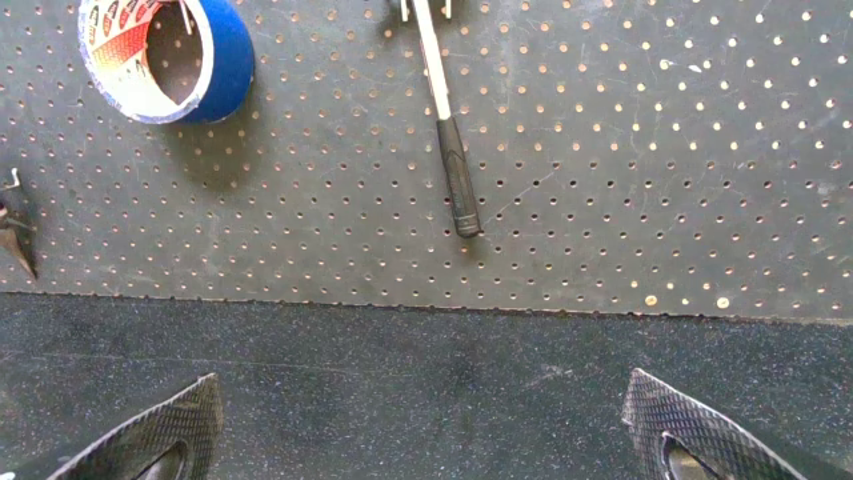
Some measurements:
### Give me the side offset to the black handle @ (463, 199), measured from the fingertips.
right: 0.023m

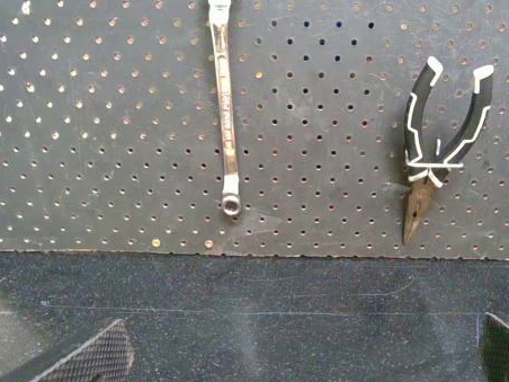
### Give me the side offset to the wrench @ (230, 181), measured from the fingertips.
left: 0.075m

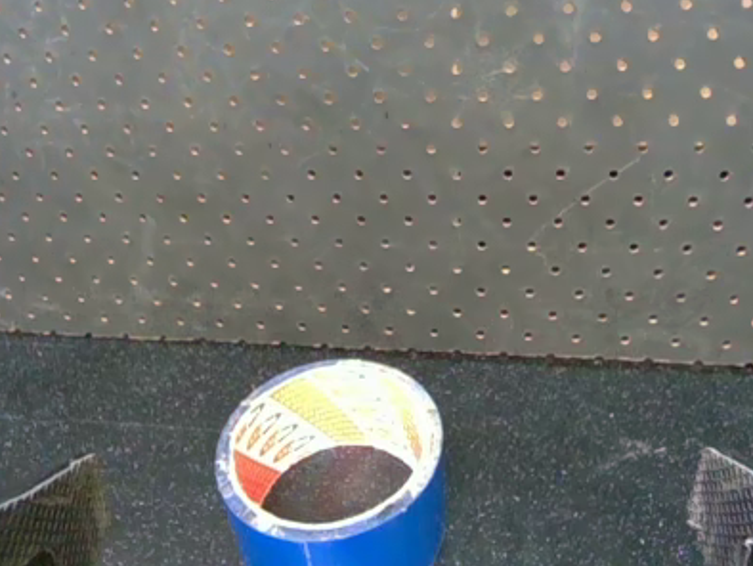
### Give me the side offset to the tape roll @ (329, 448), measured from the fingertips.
left: 0.036m

